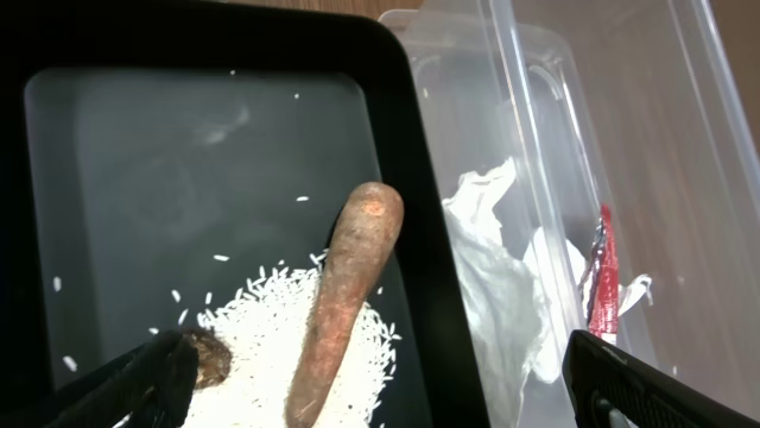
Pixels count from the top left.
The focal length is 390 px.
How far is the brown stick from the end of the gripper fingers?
10.7 cm.
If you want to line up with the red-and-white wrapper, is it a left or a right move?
Right.
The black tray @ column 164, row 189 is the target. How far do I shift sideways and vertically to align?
Left: 10.6 cm and up: 0.1 cm.
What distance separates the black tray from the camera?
18.9 cm.
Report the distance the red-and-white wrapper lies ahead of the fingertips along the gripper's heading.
13.2 cm.
